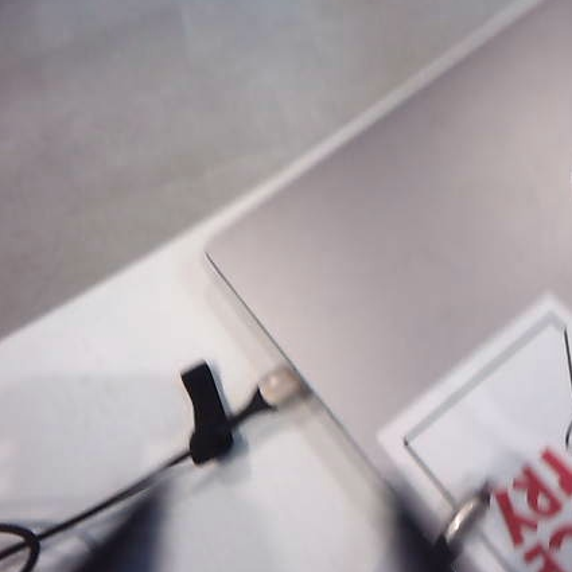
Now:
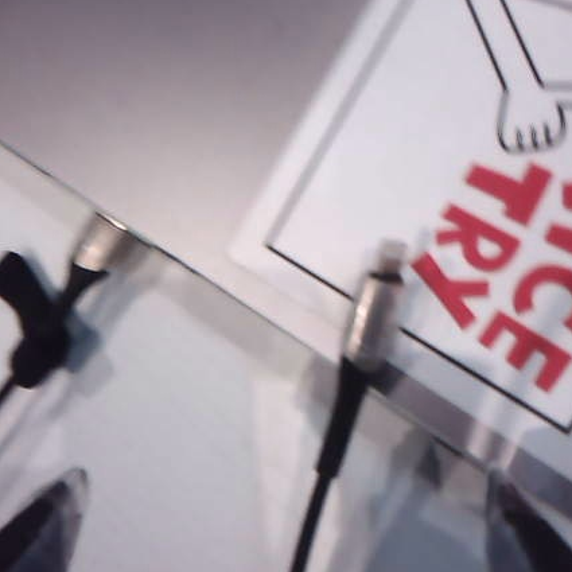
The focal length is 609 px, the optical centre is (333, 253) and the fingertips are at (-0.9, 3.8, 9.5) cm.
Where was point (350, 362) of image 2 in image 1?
[445, 542]
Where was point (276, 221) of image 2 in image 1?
[414, 429]
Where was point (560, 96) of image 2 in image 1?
out of view
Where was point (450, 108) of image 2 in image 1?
[541, 408]
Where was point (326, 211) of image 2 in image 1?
[448, 437]
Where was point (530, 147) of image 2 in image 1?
out of view
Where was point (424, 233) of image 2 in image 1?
[508, 477]
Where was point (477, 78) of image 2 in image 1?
[561, 398]
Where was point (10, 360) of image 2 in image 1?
[188, 439]
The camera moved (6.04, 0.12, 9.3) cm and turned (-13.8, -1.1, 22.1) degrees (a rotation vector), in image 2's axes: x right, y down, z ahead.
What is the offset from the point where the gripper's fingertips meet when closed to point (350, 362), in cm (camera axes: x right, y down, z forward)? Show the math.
In image 1: (445, 542)
Lens distortion: small
With the camera's turn undone = (445, 542) rotated by (13.8, 1.1, -22.1) degrees = (516, 323)
Disparity in x = 516 - 350 = 166 px
Pixels from centre = 516 - 333 = 183 px
Depth = (focal length × move right - pixels from centre × move ahead) / disparity = (609 × 6.04 - 183 × 9.3) / 166 = (3678.36 - 1701.9) / 166 = 1976.46 / 166 = 11.9 cm
Right of the camera = (x - centre x) × depth / focal length = (350 - 333) × 11.9 / 609 = 0.3 cm
Down from the camera = (y - centre y) × depth / focal length = (362 - 253) × 11.9 / 609 = 2.1 cm
Offset = (right, down, depth) - fingertips = (0.3, 2.1, 11.9) - (-0.9, 3.8, 9.5) = (1.2, -1.7, 2.4) cm
Would the fingertips close on that exact spot? no
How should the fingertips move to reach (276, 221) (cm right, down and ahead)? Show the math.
In image 1: (414, 429)
Lens distortion: small
With the camera's turn undone = (414, 429) rotated by (13.8, 1.1, -22.1) degrees = (454, 238)
Disparity in x = 454 - 276 = 178 px
Pixels from centre = 454 - 333 = 121 px
Depth = (focal length × move right - pixels from centre × move ahead) / disparity = (609 × 6.04 - 121 × 9.3) / 178 = (3678.36 - 1125.3) / 178 = 2553.06 / 178 = 14.3 cm
Right of the camera = (x - centre x) × depth / focal length = (276 - 333) × 14.3 / 609 = -1.3 cm
Down from the camera = (y - centre y) × depth / focal length = (221 - 253) × 14.3 / 609 = -0.8 cm
Offset = (right, down, depth) - fingertips = (-1.3, -0.8, 14.3) - (-0.9, 3.8, 9.5) = (-0.4, -4.6, 4.8) cm
Would the fingertips close on that exact spot? no
